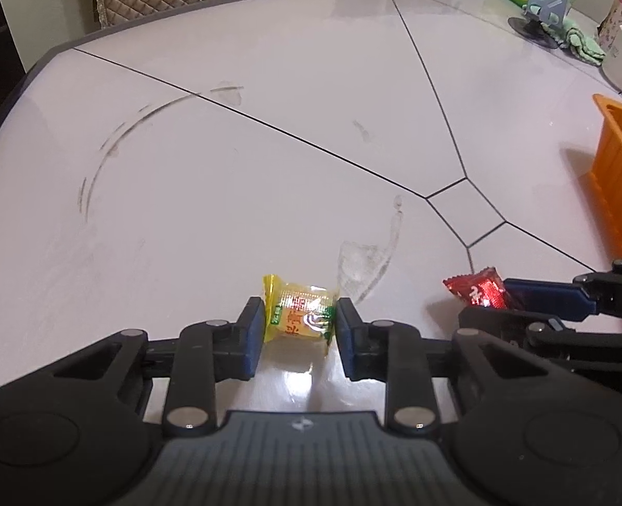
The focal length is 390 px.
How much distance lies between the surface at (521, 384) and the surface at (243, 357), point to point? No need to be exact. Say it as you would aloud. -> seven centimetres
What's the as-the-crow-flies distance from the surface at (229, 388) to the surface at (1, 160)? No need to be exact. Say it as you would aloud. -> twenty-seven centimetres
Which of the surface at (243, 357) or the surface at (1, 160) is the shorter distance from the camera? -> the surface at (243, 357)
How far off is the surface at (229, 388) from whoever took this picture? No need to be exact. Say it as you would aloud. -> nineteen centimetres
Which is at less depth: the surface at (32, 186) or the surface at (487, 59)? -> the surface at (32, 186)
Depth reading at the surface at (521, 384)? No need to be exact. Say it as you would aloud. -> seven centimetres
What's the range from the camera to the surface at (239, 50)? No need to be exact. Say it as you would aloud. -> thirty-three centimetres
